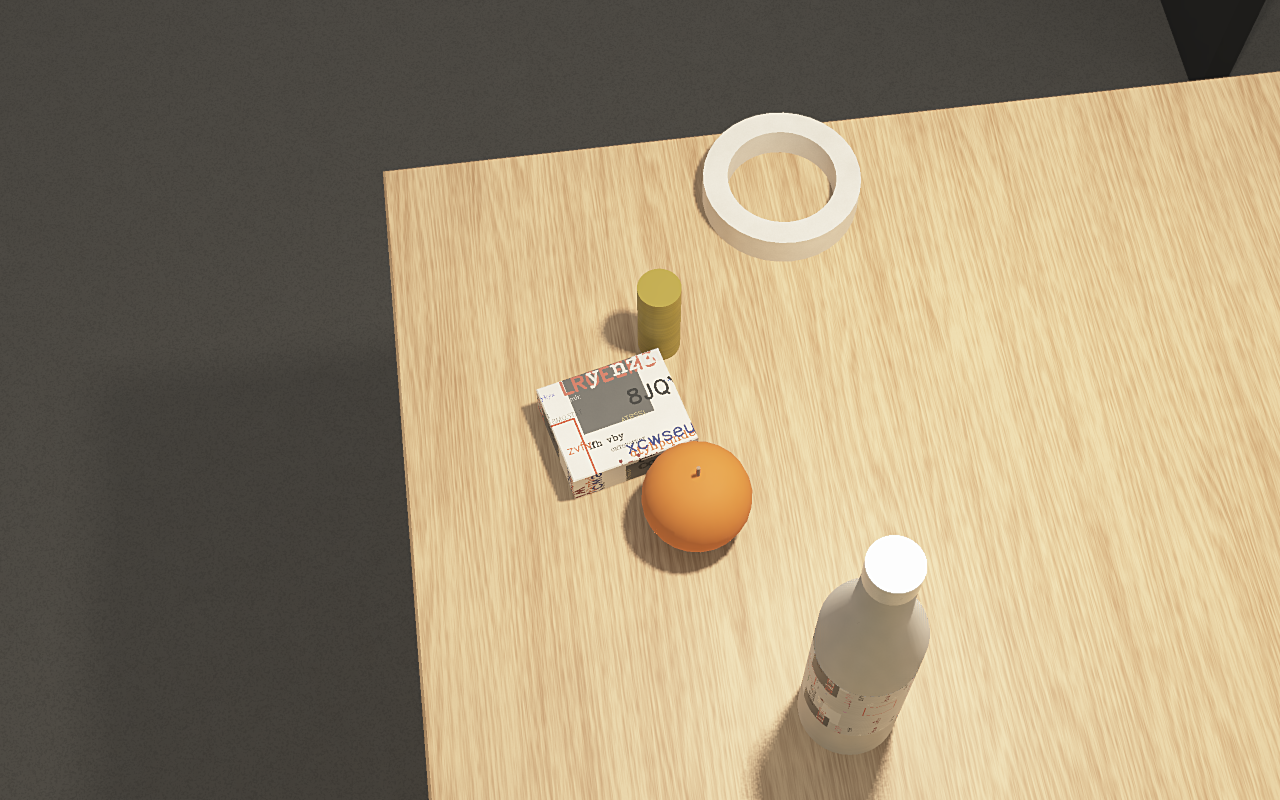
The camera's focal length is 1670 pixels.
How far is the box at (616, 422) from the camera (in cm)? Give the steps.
Real span: about 8.7 cm
Edges: (554, 445), (680, 399)
Apparent span = sqrt((680 - 554)^2 + (445 - 399)^2) = 134 px
Depth = focal length * real span / apparent span = 1670 * 8.7 / 134 = 108.4 cm
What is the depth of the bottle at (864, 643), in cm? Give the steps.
Real span: about 5.8 cm
Edges: (815, 630), (922, 659)
Apparent span = sqrt((922 - 815)^2 + (659 - 630)^2) = 111 px
Depth = focal length * real span / apparent span = 1670 * 5.8 / 111 = 87.3 cm
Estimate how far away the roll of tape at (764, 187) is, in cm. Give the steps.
Real span: about 10.9 cm
Edges: (702, 187), (859, 187)
Apparent span = 859 - 702 = 157 px
Depth = focal length * real span / apparent span = 1670 * 10.9 / 157 = 115.9 cm
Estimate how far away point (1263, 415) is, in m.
1.10
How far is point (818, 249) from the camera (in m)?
1.16
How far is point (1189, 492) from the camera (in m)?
1.07
